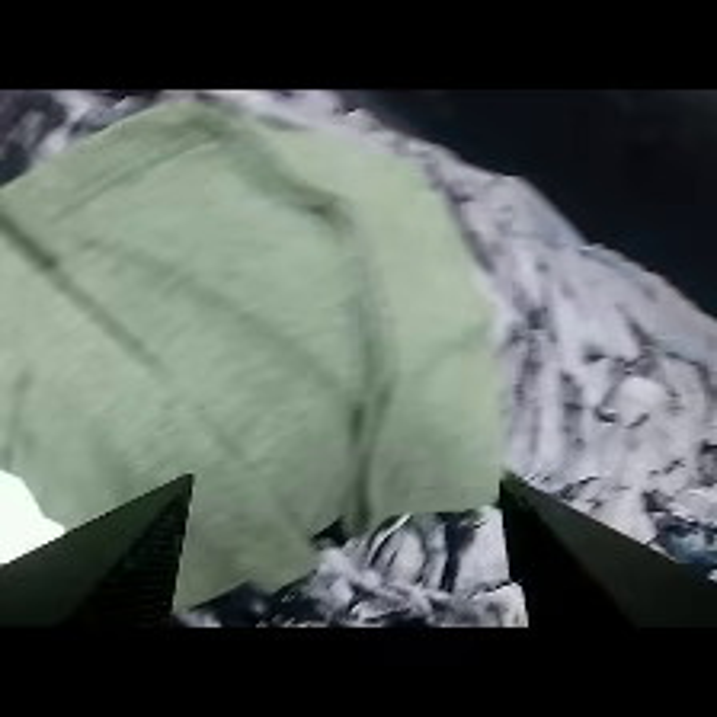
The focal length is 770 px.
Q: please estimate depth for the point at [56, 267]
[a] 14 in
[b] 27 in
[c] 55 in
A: a
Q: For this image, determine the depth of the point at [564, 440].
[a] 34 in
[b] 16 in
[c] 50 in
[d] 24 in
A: b
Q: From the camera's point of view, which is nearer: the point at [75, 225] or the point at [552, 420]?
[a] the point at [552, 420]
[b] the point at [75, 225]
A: b
